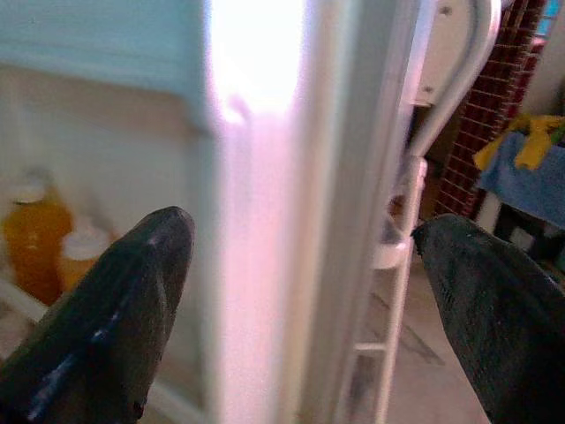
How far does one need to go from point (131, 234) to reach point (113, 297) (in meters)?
0.02

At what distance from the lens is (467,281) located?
7.7 cm

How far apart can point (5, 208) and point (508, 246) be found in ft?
1.39

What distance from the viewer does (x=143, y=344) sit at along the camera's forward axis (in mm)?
68

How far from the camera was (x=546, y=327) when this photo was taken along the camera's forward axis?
2.30 inches

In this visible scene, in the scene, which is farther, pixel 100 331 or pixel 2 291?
pixel 2 291

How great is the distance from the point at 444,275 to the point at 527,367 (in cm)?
2.7

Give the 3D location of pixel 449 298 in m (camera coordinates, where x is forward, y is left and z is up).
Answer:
(0.084, -0.040, -0.021)

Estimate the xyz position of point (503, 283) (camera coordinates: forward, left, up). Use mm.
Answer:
(66, -42, -14)

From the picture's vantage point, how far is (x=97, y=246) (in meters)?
0.35

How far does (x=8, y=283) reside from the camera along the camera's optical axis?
37.7 centimetres

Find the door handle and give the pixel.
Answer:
(459,79)

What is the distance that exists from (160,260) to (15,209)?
1.208 ft

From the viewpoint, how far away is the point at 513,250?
7.3 cm

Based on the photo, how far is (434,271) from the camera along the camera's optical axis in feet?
0.30

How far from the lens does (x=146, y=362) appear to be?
0.07 m

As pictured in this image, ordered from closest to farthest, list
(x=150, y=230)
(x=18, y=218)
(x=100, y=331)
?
(x=100, y=331), (x=150, y=230), (x=18, y=218)

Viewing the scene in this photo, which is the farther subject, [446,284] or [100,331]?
[446,284]
